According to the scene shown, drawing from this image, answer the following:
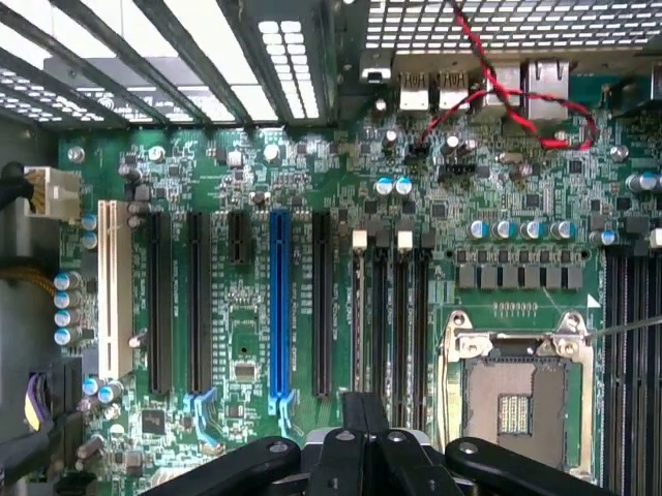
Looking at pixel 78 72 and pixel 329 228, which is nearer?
pixel 78 72

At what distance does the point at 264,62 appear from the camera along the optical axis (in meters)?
0.132

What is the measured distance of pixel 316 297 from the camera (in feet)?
0.651

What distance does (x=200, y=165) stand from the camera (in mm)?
206

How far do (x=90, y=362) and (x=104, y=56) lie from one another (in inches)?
5.85

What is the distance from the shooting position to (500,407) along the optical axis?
0.659 feet

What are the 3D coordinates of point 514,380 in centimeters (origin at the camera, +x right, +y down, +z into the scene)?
(9.1, 6.3, 20.0)

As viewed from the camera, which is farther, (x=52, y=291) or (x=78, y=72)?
(x=52, y=291)

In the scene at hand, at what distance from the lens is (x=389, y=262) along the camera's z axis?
202mm

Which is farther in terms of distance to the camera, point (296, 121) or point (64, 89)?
point (296, 121)

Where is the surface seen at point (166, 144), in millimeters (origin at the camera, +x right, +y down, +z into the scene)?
(-84, -55, 206)

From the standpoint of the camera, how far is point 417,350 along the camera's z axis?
0.664 feet

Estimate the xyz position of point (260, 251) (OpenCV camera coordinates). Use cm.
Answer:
(-3.5, -0.1, 20.6)

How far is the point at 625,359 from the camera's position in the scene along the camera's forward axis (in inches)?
7.83

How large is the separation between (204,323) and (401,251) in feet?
0.339

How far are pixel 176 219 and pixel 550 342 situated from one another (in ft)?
0.647

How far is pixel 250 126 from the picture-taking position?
205 mm

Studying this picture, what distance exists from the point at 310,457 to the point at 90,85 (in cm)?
15.5

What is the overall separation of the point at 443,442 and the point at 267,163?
16.5cm

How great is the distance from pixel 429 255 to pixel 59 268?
0.615 feet

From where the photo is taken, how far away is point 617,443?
0.654 feet
